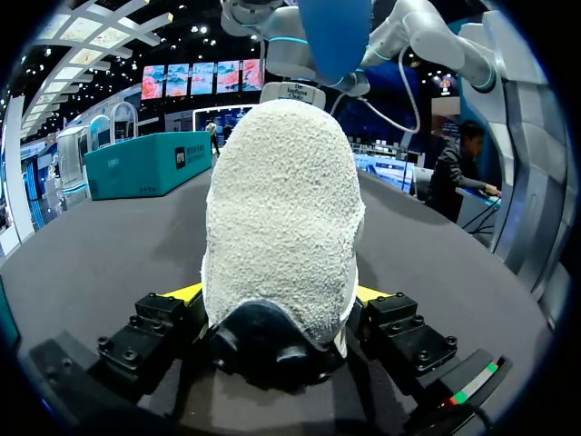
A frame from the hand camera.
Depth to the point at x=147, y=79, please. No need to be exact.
~139 inches.

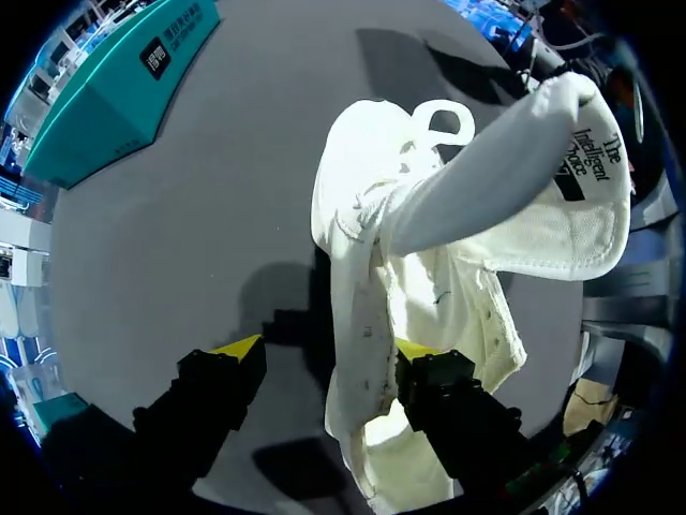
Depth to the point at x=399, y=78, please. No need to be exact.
~8 inches.

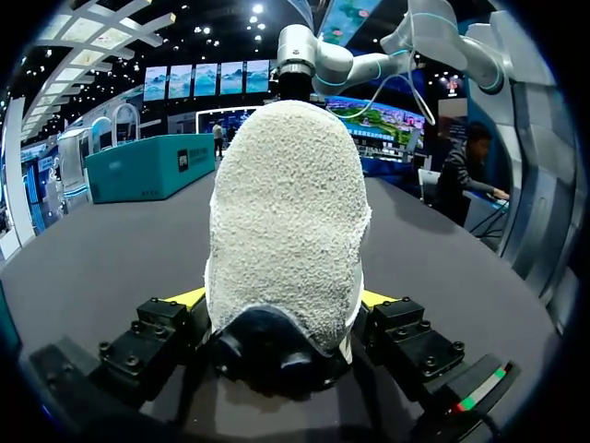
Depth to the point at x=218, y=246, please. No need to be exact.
~3 inches.

